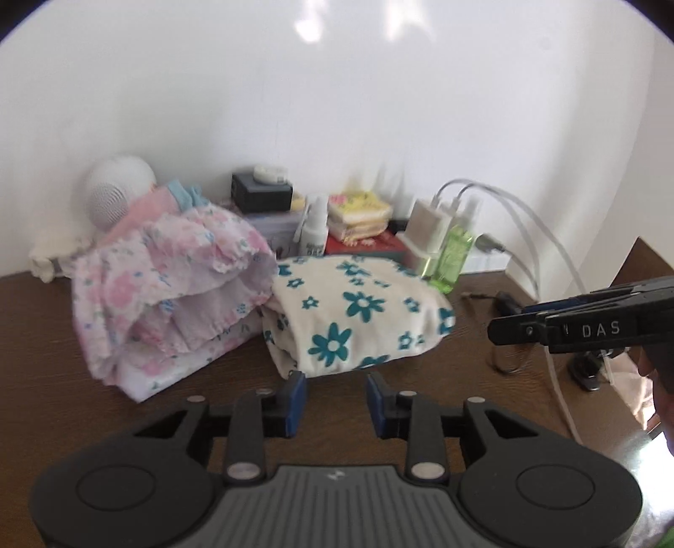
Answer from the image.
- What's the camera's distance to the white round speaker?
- The depth is 23.1cm.
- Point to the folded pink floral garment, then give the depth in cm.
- (168,290), 18.0cm
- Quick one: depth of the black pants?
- I can't see the black pants here.
